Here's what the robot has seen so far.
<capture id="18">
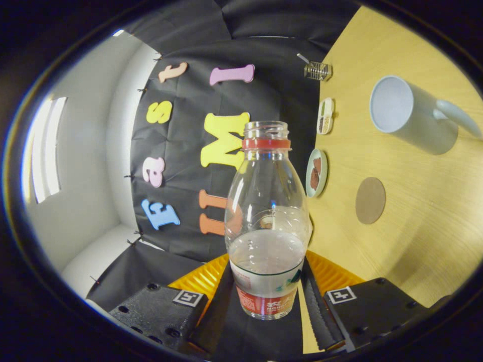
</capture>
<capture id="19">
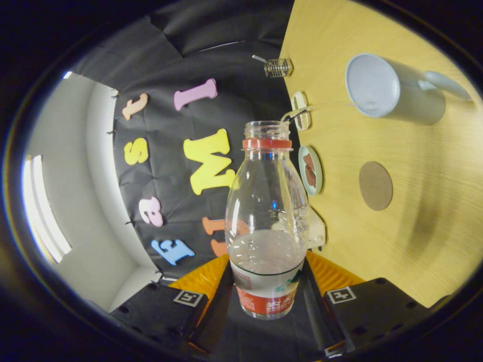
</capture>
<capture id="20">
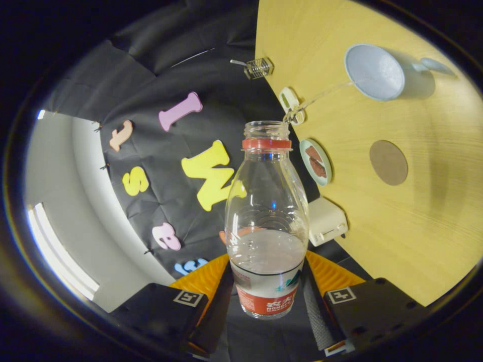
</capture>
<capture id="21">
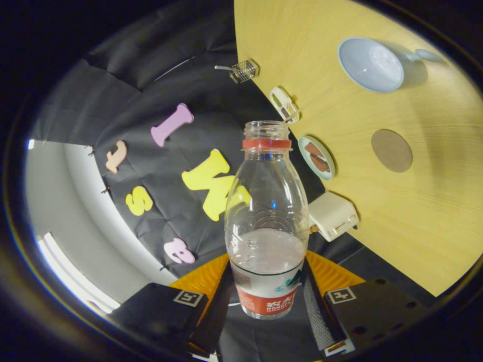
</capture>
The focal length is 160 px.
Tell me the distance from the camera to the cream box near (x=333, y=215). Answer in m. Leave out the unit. 0.485
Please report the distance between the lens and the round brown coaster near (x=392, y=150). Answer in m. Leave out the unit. 0.195
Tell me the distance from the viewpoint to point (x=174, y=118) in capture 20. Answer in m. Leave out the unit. 0.809
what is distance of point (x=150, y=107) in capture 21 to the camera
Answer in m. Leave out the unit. 0.797
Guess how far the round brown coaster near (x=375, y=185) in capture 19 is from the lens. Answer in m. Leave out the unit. 0.224
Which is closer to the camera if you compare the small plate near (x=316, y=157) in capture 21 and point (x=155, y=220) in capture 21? small plate near (x=316, y=157) in capture 21
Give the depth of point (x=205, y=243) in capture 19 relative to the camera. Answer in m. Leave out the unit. 0.898
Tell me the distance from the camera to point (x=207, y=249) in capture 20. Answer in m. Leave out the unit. 0.875
